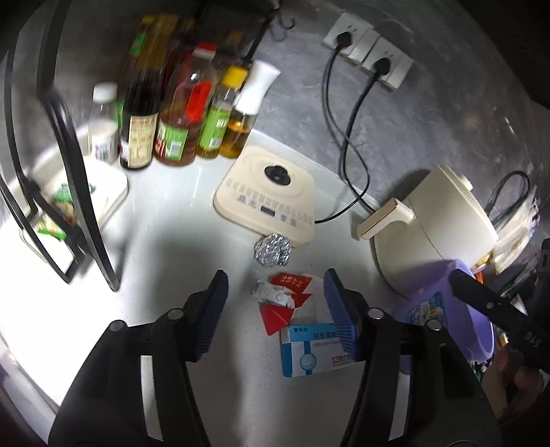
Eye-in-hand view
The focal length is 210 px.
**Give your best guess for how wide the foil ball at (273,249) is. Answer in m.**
0.054m

